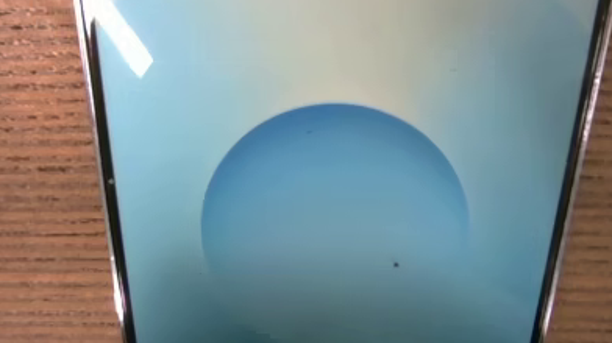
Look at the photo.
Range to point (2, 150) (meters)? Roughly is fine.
0.09 m
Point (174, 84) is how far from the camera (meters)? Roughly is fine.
0.07 m
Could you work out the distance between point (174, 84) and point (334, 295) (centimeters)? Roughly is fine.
4 cm
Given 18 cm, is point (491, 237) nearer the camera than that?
Yes
